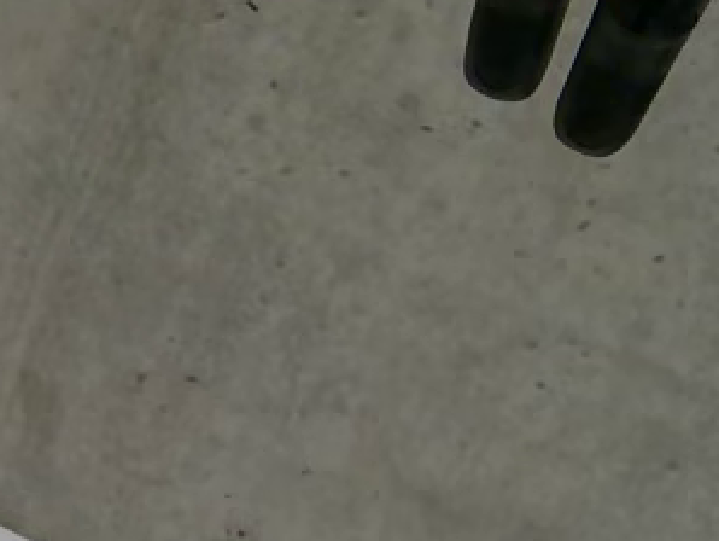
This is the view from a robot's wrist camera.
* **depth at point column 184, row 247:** 26.7 inches
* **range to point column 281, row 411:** 26.5 inches
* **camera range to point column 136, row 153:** 26.8 inches
